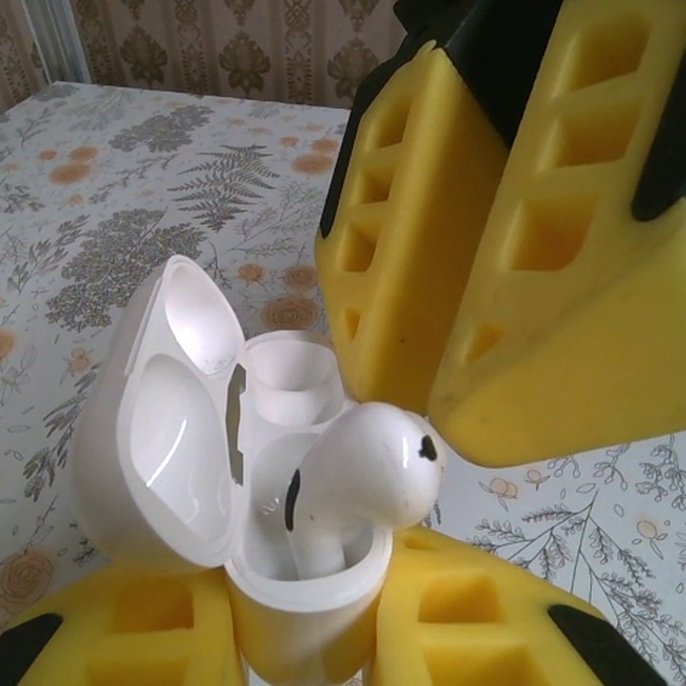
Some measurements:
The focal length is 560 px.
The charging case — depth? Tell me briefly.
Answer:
About 7.6 cm from the camera.
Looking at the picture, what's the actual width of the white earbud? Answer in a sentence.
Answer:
I'd estimate 1.3 cm.
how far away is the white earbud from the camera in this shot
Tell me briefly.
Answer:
Maybe 6.1 cm.
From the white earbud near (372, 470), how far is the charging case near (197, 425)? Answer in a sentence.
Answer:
It's about 2.7 cm.
